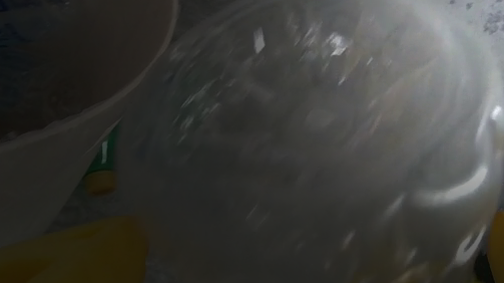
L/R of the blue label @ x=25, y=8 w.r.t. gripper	left
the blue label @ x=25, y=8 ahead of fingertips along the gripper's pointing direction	20.2 cm
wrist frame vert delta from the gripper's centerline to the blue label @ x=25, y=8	up by 0.3 cm
